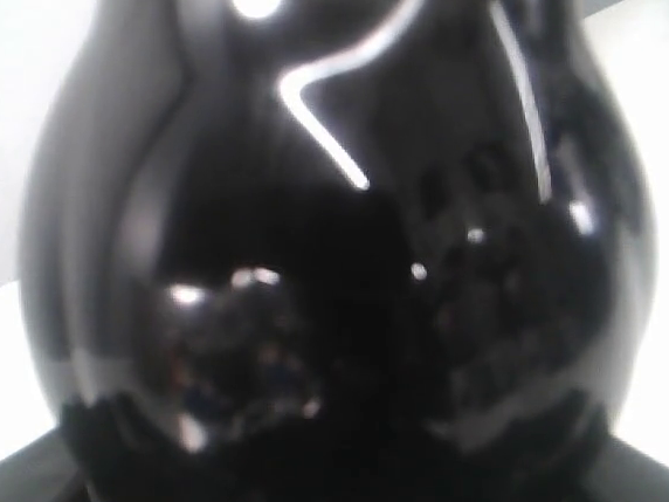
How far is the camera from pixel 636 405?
0.942 feet

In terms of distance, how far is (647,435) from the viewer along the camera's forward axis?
0.273 m

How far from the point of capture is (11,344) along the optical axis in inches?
12.45

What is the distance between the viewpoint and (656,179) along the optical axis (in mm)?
461

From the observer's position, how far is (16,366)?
0.301 meters

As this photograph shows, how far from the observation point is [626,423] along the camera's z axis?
280mm

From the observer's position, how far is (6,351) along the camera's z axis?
0.311 m

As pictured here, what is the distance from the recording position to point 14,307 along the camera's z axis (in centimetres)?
34.0
